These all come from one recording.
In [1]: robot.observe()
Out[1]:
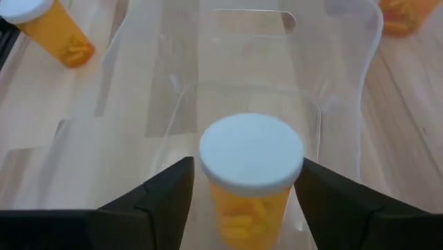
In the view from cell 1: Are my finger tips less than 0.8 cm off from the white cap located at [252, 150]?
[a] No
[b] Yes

a

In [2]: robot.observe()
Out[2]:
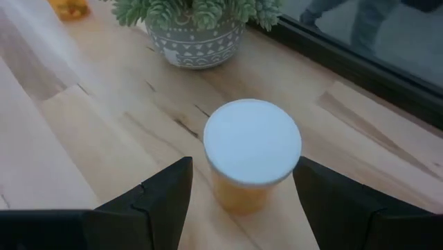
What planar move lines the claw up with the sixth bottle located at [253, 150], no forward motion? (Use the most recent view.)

0.2 cm right, 1.3 cm up

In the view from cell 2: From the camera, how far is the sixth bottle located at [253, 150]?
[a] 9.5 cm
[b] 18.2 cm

a

